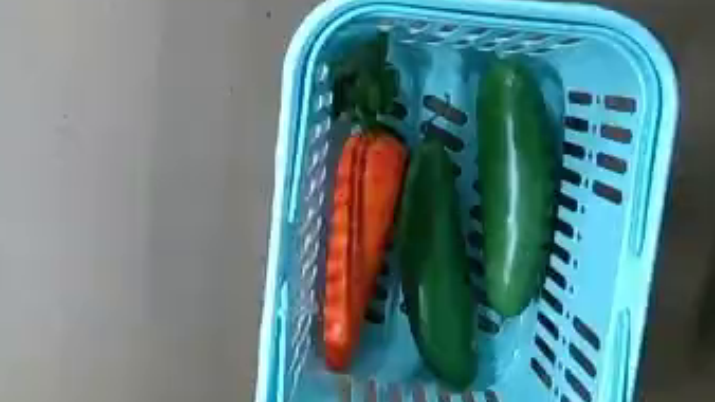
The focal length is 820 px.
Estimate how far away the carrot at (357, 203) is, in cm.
53.4
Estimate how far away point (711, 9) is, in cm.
55.3
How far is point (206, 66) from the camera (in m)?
0.552
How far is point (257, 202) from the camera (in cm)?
56.8
